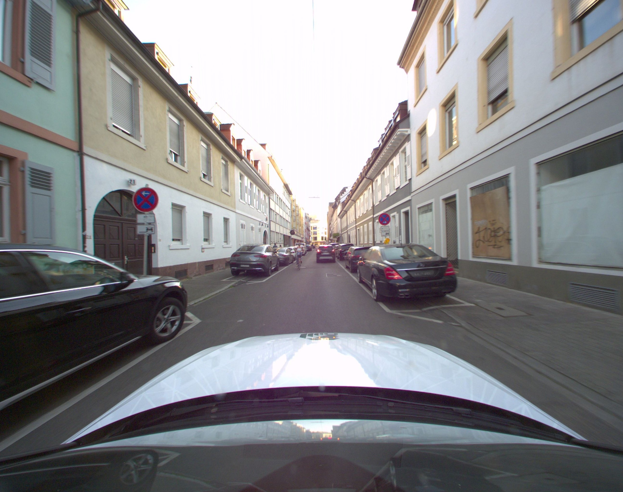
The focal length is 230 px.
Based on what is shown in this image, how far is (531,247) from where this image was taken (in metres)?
5.89

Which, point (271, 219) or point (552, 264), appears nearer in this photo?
point (552, 264)

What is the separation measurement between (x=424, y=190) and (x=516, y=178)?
5653 mm

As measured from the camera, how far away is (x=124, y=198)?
9023mm

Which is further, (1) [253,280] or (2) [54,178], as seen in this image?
(1) [253,280]

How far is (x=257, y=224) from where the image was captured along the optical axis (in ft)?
76.6

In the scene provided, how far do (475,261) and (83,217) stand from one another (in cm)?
1184

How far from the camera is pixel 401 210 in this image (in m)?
15.2

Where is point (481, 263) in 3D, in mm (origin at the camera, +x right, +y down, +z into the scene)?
(5492, 612, 7745)

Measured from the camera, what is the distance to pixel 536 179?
570cm

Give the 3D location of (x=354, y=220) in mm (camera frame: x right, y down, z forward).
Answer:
(5899, -3645, 35662)

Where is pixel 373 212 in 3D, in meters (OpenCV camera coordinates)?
(5.66, -3.10, 22.75)

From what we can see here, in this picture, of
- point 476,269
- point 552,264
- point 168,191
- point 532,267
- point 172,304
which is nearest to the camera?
point 172,304

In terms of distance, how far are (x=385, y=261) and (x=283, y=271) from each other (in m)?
10.2

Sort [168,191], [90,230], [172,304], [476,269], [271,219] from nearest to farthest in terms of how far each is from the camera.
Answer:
[172,304]
[90,230]
[476,269]
[168,191]
[271,219]

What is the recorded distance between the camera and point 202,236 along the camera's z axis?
40.4ft

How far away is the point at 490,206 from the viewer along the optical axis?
7.21m

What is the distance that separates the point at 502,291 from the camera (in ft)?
20.5

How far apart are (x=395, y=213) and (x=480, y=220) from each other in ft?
28.6

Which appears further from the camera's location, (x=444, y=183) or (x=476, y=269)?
(x=444, y=183)

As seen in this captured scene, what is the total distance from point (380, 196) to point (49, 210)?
19.0 meters

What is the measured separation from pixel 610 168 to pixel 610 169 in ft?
0.08

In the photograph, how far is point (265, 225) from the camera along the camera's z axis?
26592 mm
